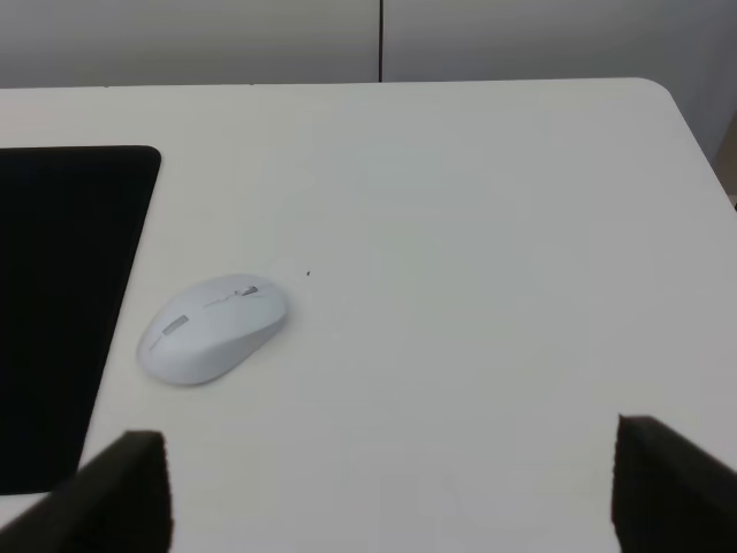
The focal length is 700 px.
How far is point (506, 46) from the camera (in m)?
0.719
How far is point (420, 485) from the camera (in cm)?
39.6
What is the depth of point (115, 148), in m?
0.588
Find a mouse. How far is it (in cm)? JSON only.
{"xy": [213, 327], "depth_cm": 45.1}
